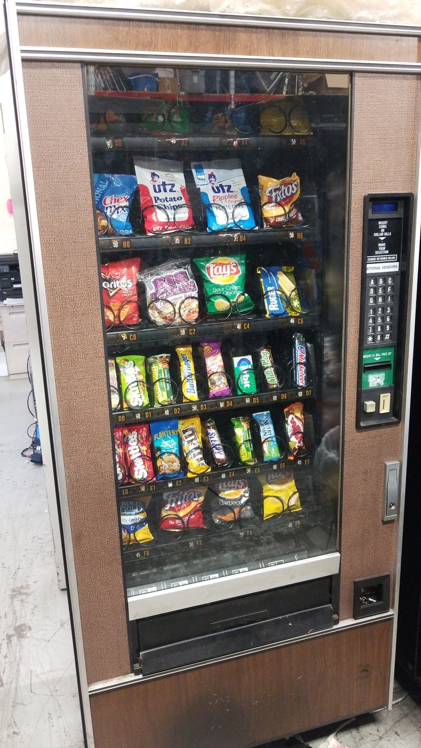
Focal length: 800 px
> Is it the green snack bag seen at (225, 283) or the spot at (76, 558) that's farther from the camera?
The green snack bag seen at (225, 283) sits farther back.
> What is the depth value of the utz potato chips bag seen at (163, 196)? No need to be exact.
2.0m, roughly.
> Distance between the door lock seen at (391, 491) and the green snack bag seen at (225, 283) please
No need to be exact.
I get 0.7m.
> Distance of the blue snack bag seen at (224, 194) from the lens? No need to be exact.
Somewhere near 2.0m.
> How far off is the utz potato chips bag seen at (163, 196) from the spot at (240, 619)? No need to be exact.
Just about 1.1m.
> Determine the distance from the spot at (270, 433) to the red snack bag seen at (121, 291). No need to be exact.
My estimate is 0.6m.
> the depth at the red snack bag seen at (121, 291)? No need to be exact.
Estimated at 2.0m.
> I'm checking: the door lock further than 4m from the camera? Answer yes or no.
no
